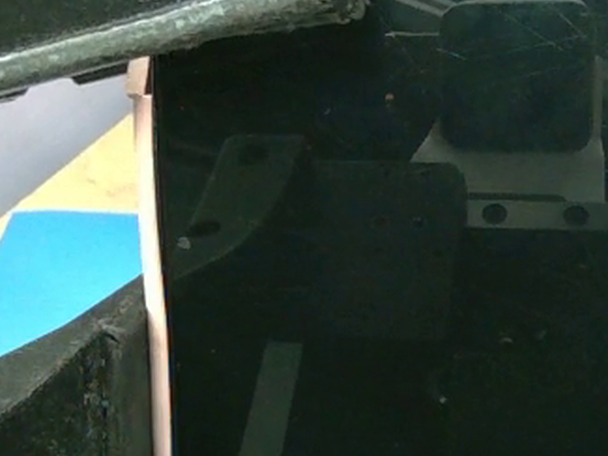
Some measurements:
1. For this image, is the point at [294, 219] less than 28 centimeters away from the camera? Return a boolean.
true
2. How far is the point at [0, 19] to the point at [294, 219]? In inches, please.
1.8 inches
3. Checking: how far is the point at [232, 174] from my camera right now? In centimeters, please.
11.8 centimeters
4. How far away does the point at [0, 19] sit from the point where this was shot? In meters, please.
0.102 meters
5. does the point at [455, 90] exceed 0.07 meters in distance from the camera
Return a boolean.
true
